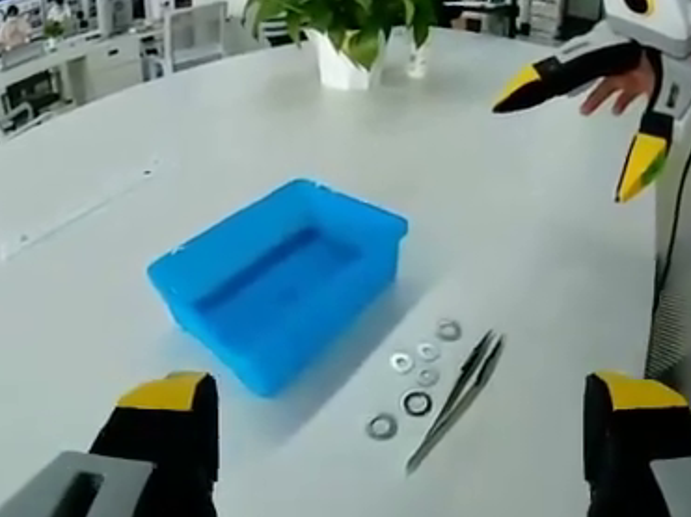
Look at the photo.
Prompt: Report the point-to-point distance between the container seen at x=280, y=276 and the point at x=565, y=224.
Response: Around 29.6 centimetres.

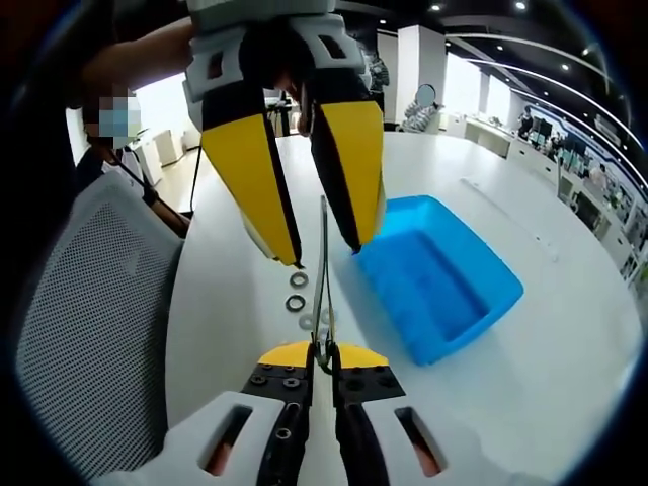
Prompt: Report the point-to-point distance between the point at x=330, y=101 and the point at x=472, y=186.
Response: Around 48.6 centimetres.

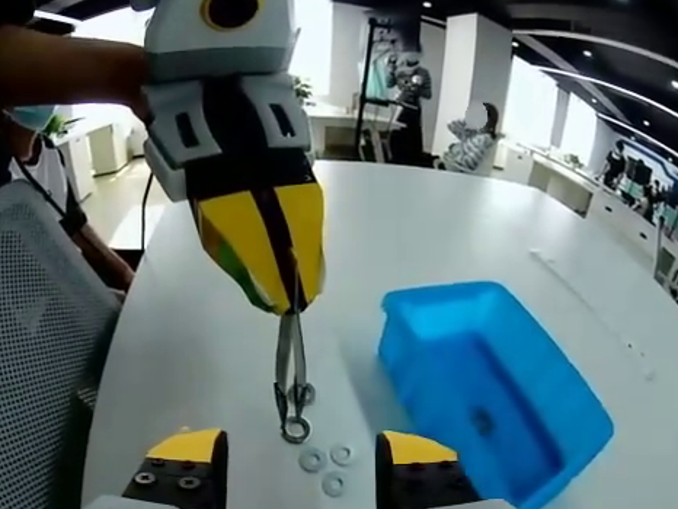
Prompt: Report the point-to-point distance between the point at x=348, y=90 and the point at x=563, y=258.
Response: Around 387.8 centimetres.

